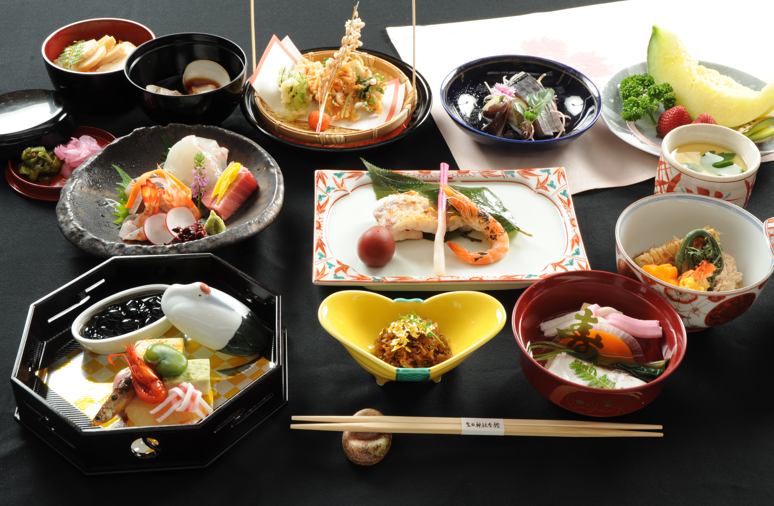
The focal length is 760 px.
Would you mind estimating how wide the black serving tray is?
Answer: 18.0 cm
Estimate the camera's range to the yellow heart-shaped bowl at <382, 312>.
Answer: 54.2 cm
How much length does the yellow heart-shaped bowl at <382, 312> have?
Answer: 12.6 cm
